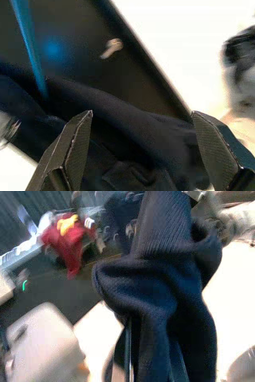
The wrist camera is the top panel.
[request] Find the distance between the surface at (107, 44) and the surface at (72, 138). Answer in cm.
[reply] 93.6 cm
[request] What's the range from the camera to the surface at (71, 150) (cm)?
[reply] 7.7 cm
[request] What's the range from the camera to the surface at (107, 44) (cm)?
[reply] 96.1 cm
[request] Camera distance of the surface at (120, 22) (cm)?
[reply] 85.3 cm
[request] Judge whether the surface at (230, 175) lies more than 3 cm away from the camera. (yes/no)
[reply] Yes
